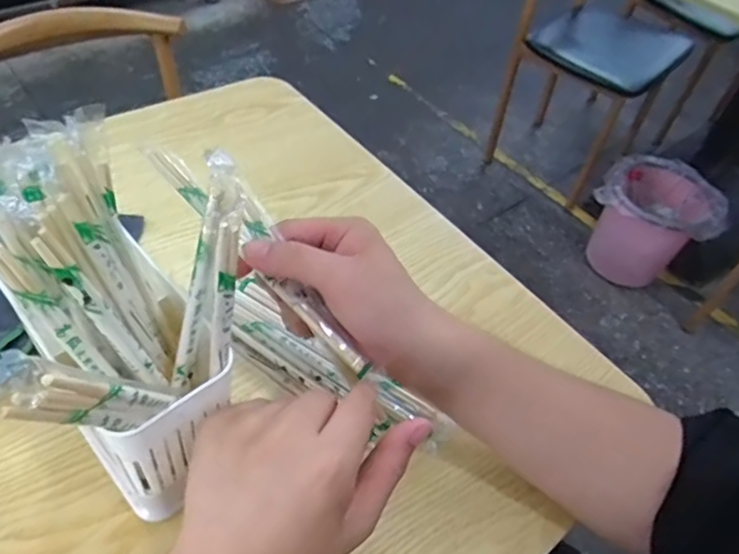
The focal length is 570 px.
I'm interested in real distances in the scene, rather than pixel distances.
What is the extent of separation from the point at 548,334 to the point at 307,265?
0.272m

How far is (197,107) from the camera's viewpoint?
664mm

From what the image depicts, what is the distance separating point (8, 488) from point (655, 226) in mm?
1265

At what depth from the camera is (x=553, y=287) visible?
144.2 centimetres

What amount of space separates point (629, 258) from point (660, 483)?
1104mm

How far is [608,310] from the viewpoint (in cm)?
138.3

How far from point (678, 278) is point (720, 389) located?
29.7 cm

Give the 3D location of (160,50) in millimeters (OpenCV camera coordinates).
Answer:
(-328, -356, 882)

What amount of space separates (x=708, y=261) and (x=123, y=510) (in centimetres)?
141.9

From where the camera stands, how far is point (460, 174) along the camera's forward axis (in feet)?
5.369

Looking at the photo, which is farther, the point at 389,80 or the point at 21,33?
the point at 389,80

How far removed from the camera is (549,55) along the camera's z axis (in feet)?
4.639

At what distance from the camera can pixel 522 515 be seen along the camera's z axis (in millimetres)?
403

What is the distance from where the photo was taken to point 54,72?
69.65 inches

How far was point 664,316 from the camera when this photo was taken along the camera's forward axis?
1.374 meters

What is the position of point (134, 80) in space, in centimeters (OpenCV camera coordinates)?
(-72.9, -60.9, 174.2)

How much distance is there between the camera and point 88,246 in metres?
0.265

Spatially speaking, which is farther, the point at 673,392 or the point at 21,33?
the point at 673,392

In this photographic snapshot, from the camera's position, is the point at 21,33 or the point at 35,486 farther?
the point at 21,33

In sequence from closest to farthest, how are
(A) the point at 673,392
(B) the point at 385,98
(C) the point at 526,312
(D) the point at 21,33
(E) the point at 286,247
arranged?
(E) the point at 286,247
(C) the point at 526,312
(D) the point at 21,33
(A) the point at 673,392
(B) the point at 385,98

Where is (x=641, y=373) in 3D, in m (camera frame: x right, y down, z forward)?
(0.605, 0.214, 1.283)

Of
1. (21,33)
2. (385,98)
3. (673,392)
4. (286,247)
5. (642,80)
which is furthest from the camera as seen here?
(385,98)

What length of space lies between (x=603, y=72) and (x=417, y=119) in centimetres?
60.7
